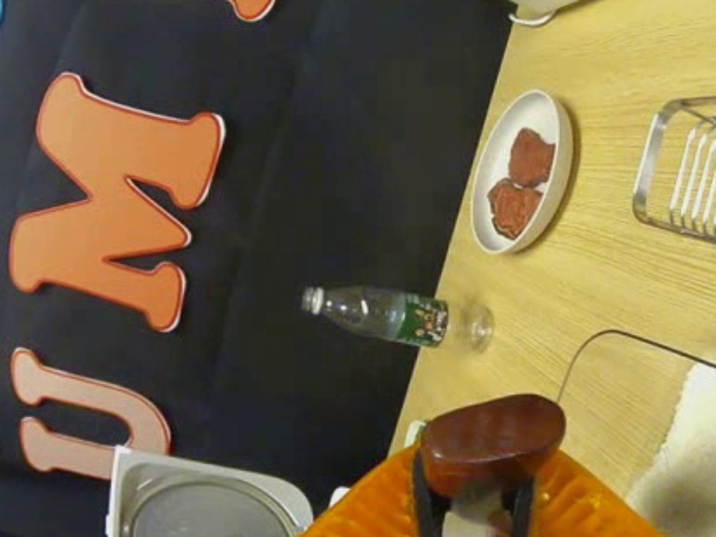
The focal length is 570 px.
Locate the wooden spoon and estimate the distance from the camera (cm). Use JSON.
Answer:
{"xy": [487, 437], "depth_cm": 11.2}

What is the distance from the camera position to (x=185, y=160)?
2.540 ft

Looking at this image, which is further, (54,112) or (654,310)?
(54,112)

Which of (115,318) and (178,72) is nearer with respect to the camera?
(178,72)

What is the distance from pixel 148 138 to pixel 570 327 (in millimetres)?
636

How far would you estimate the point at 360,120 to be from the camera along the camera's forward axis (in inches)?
30.93

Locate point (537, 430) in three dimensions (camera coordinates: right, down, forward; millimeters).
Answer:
(37, 40, 110)

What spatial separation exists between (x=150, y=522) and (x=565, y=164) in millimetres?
612

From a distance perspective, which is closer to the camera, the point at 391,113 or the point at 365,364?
the point at 391,113

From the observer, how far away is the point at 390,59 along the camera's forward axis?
0.759 m

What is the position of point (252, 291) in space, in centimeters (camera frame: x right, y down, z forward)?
(-16.5, 4.2, 85.8)

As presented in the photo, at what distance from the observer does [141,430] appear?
931mm

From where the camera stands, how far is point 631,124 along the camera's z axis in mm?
429

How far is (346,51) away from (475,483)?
759 mm

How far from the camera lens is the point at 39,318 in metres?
0.837

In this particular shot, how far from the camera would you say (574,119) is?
52.9 cm

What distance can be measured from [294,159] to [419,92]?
0.711 ft

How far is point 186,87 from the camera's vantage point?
73.9 cm
